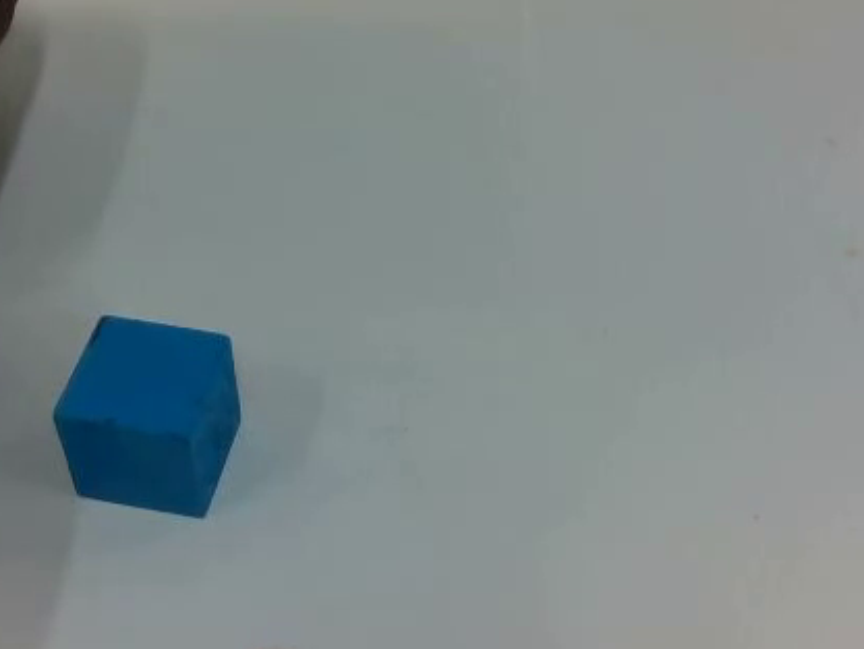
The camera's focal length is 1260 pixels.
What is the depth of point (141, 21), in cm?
66.8
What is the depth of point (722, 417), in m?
0.495
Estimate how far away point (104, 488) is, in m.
0.465
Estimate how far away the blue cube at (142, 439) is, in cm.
47.1
